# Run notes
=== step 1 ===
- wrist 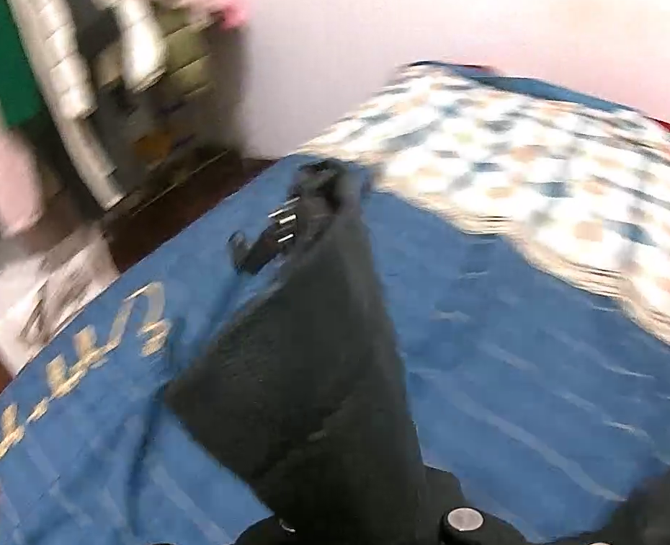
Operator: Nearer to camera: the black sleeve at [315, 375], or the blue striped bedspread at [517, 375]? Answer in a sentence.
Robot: Between the black sleeve at [315, 375] and the blue striped bedspread at [517, 375], the one more in the foreground is the black sleeve.
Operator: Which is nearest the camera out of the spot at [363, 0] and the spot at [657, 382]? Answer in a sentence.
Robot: Of the spot at [363, 0] and the spot at [657, 382], the one in front from the camera's view is the spot at [657, 382].
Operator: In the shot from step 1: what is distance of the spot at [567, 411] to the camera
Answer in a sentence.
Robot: The spot at [567, 411] appears at a camera distance of 30.5 cm.
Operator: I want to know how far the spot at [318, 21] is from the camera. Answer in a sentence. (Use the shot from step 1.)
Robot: The camera is separated from the spot at [318, 21] by 113.9 cm.
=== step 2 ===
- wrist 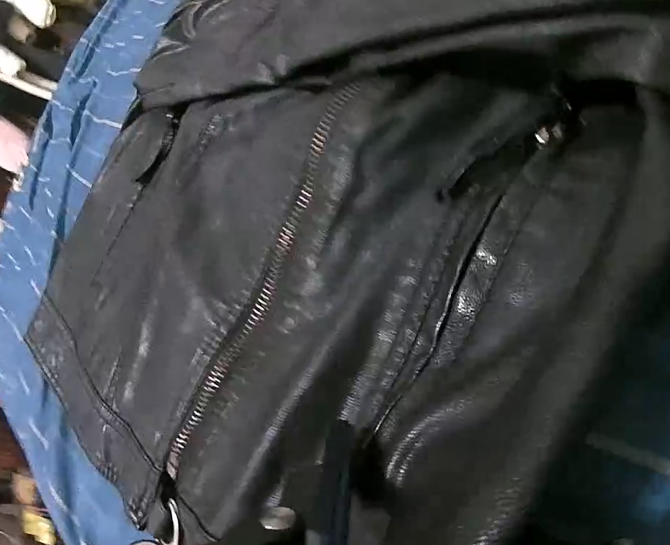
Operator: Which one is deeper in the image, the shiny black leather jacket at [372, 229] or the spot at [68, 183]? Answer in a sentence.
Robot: Out of the spot at [68, 183] and the shiny black leather jacket at [372, 229], the one further from the camera is the spot at [68, 183].
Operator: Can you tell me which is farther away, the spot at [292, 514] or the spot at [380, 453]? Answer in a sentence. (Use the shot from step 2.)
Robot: Checking the spot at [292, 514] against the spot at [380, 453], the farther from the camera turns out to be the spot at [380, 453].
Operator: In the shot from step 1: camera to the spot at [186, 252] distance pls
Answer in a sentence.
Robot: The estimated depth of the spot at [186, 252] from the camera is 52.8 cm.
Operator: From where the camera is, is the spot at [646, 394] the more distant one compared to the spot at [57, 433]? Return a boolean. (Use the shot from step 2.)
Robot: false
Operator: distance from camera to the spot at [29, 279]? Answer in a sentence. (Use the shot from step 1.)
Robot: The spot at [29, 279] sits 115.2 cm from the camera.
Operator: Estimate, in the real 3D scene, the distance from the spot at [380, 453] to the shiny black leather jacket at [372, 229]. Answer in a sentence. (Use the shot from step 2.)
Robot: Measured point to point, the spot at [380, 453] and the shiny black leather jacket at [372, 229] are 7.1 cm apart.
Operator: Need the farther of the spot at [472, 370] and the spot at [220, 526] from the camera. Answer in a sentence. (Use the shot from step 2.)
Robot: Out of the spot at [472, 370] and the spot at [220, 526], the one further from the camera is the spot at [220, 526].
